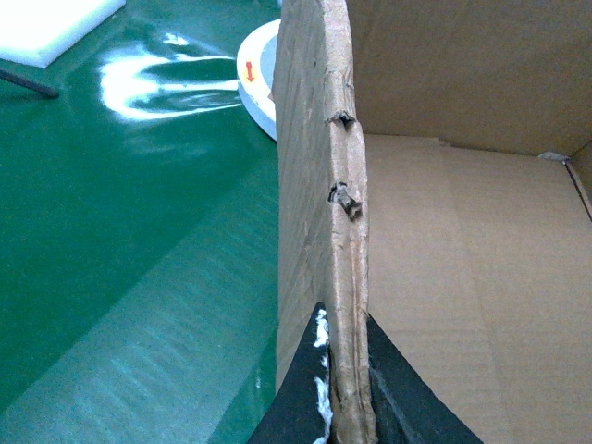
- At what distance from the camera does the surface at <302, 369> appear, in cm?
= 7.0
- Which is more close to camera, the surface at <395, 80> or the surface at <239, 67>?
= surface at <395, 80>
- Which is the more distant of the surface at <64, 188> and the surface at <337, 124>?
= surface at <64, 188>
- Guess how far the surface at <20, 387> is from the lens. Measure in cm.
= 30.9
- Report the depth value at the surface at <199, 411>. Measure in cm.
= 31.5
